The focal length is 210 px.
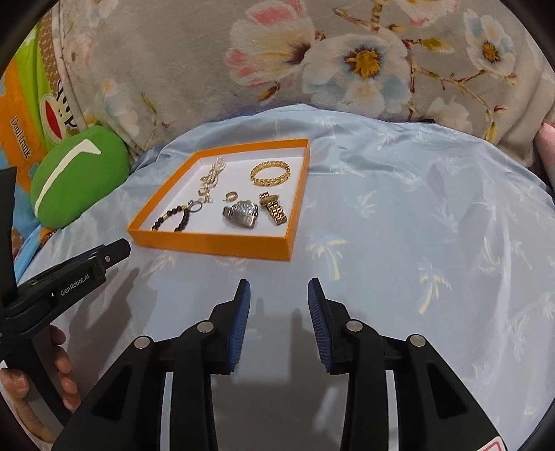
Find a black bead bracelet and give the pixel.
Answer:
(173,218)

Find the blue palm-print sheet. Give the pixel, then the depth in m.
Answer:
(416, 226), 0.194 m

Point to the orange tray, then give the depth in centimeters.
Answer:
(208, 244), 19.8 centimeters

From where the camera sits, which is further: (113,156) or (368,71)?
(113,156)

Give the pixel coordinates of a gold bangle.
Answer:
(270, 173)

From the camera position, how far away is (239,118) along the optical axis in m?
0.365

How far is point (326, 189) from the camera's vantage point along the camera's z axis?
0.265 meters

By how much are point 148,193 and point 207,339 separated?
0.356 metres

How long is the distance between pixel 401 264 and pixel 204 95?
0.464 m

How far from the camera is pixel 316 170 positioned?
0.993ft

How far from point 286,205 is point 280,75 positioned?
0.911 feet

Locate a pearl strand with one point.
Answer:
(213, 175)

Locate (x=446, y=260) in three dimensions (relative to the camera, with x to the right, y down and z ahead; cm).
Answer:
(15.8, 2.6, 15.6)

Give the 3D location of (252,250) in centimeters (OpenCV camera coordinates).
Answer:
(-2.3, 1.5, 19.0)

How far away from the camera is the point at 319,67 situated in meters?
0.303

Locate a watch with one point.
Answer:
(244,213)

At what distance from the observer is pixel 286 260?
190mm

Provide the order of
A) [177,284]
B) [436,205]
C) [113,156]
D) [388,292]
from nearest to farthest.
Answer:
[388,292] < [177,284] < [436,205] < [113,156]

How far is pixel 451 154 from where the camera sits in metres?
0.245

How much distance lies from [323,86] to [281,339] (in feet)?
1.356

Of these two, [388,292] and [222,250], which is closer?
[388,292]

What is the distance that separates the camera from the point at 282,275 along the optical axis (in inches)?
7.02

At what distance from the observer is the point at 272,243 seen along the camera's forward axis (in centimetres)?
17.8
